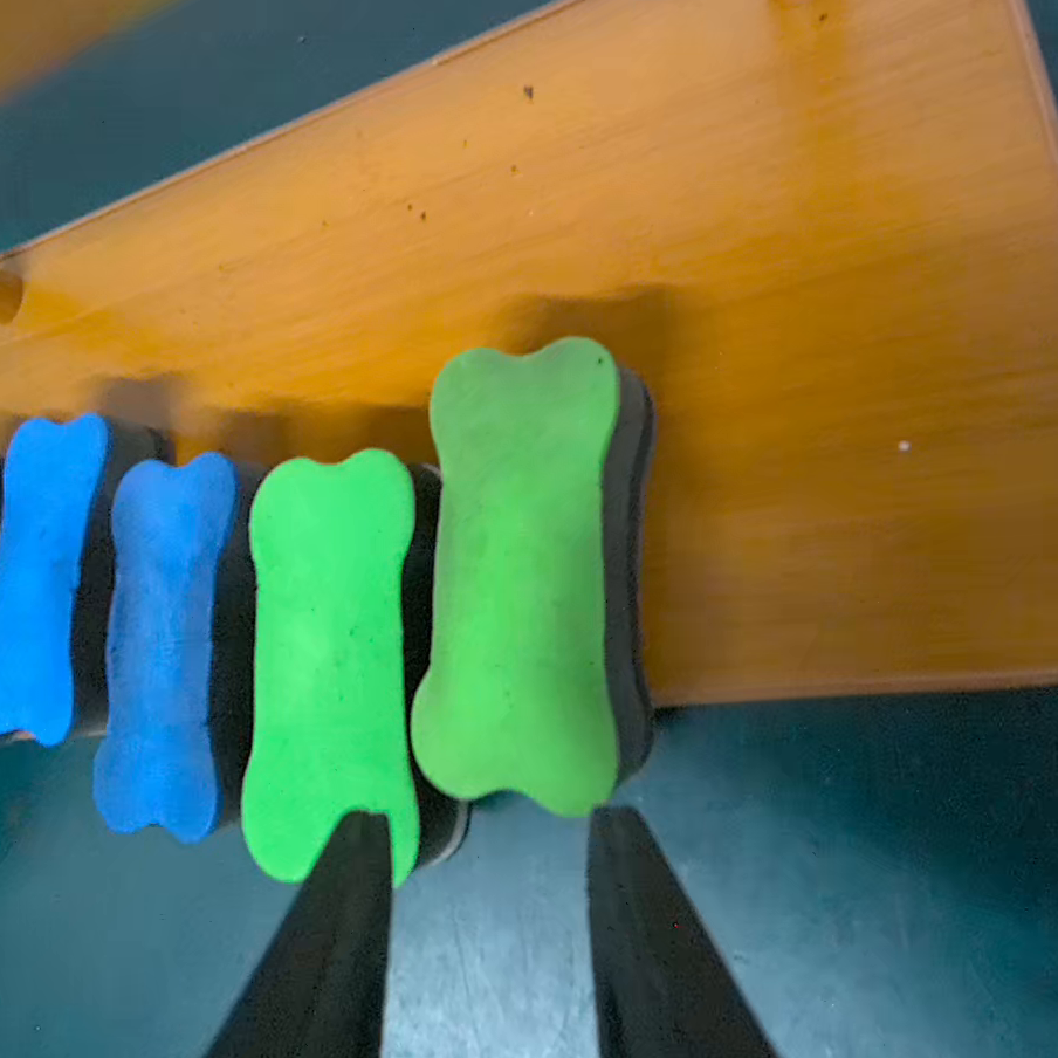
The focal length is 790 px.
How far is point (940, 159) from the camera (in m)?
0.141
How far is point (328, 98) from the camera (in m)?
0.213
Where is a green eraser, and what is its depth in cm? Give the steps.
Location: (533, 714)
Opposite edges: (436, 575), (636, 576)
Size in the image = sqrt((636 - 436)**2 + (576 - 575)**2) = 200 px
Actual size ~ 3.2 cm
Distance = focal length * actual size / size in the image = 790 * 3.2 / 200 = 12.6 cm
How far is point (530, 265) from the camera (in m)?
0.173
